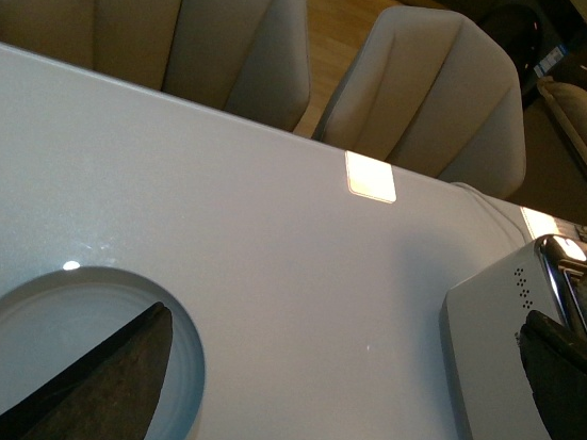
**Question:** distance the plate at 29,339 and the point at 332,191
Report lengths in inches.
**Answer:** 17.2 inches

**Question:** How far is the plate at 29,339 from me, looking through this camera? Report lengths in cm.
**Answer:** 37.4 centimeters

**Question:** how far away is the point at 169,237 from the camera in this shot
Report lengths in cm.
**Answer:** 50.0 centimeters

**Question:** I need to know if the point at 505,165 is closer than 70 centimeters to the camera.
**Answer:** nope

